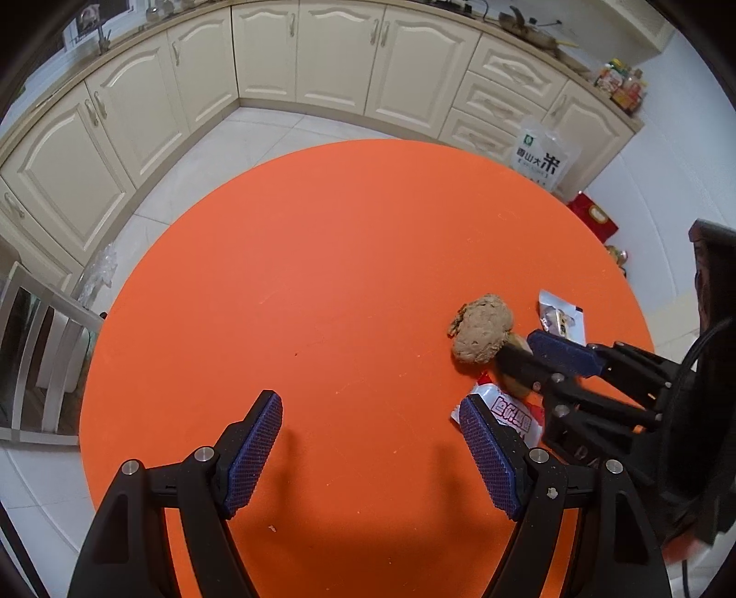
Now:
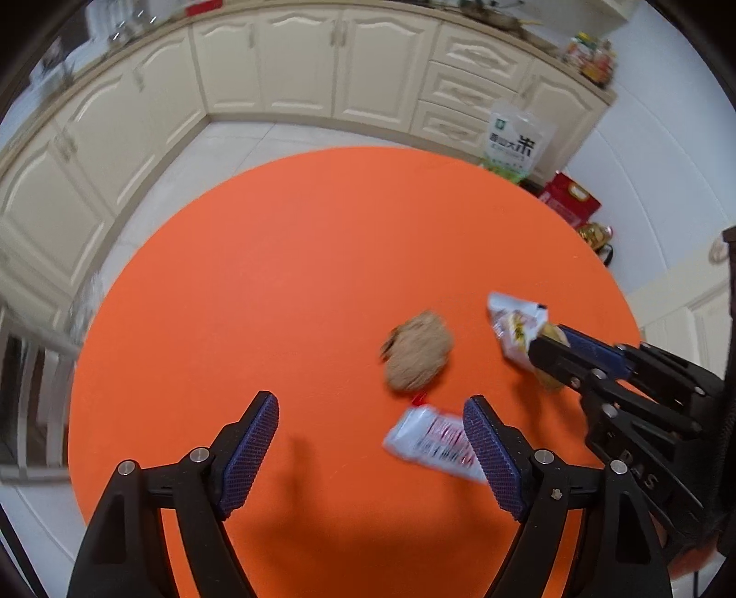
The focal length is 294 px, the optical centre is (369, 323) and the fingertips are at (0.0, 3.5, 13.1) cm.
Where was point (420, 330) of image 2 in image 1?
[484, 307]
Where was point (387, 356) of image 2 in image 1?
[458, 330]
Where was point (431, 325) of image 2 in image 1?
[493, 304]
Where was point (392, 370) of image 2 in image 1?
[461, 343]
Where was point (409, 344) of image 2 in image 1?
[475, 319]
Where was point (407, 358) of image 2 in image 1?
[473, 332]
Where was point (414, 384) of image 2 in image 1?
[480, 357]
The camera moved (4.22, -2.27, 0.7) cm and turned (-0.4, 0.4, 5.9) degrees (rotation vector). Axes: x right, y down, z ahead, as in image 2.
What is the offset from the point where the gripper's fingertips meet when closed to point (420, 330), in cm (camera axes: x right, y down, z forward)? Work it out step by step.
In image 1: (484, 307)
Lens distortion: too large to triangulate
Estimated depth: about 17.1 cm
Right of the camera = (x - centre x) * depth / focal length = (420 - 369) * 17.1 / 294 = 3.0 cm
Down from the camera = (y - centre y) * depth / focal length = (330 - 323) * 17.1 / 294 = 0.4 cm
Offset = (right, down, depth) - fingertips = (3.0, 0.4, 17.1) - (0.0, 3.5, 13.1) = (3.0, -3.1, 4.0) cm
Between the fingers? no
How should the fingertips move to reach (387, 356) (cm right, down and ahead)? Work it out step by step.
In image 1: (458, 330)
Lens distortion: small
Corrected for the turn = (458, 330) rotated by (0.4, -0.4, -5.9) degrees = (456, 319)
Disparity in x = 456 - 387 = 69 px
Pixels from centre = 456 - 369 = 87 px
Depth = (focal length * move right - pixels from centre * move ahead) / disparity = (294 * 4.22 - 87 * 0.7) / 69 = (1240.68 - 60.9) / 69 = 1179.78 / 69 = 17.1 cm
Right of the camera = (x - centre x) * depth / focal length = (387 - 369) * 17.1 / 294 = 1.0 cm
Down from the camera = (y - centre y) * depth / focal length = (356 - 323) * 17.1 / 294 = 1.9 cm
Offset = (right, down, depth) - fingertips = (1.0, 1.9, 17.1) - (0.0, 3.5, 13.1) = (1.0, -1.6, 4.0) cm
Between the fingers? no
